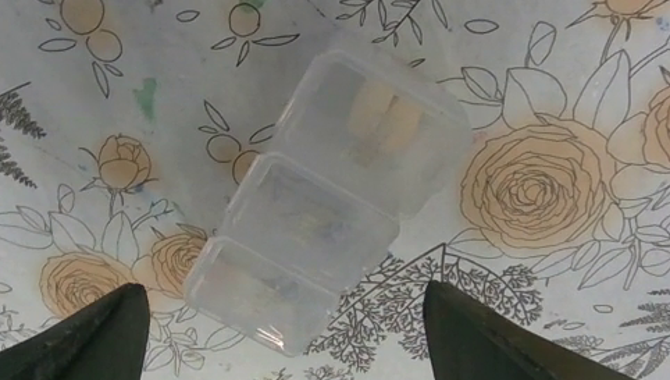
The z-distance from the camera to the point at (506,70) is 6.0 inches.
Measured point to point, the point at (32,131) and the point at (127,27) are 1.8 inches apart.
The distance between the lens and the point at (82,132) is 6.7 inches.
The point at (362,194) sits 6.6 inches from the camera.
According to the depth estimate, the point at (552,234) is 6.8 inches from the camera.
